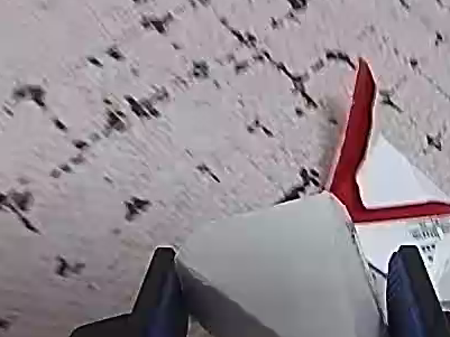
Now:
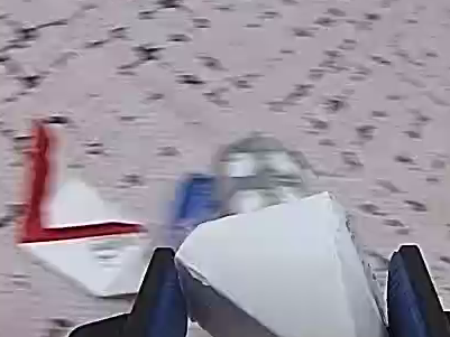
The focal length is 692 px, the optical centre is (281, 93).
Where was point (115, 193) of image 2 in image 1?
[412, 158]
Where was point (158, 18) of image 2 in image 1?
out of view
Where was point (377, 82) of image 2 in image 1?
out of view
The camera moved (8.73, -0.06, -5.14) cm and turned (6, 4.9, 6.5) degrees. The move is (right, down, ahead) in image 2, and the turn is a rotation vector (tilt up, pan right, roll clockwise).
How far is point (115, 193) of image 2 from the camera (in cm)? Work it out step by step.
In image 1: (412, 158)
Lens distortion: too large to triangulate
Depth ≈ 25.4 cm
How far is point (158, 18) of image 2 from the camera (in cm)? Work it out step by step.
In image 1: out of view, so can't triangulate
Depth ≈ 34.4 cm
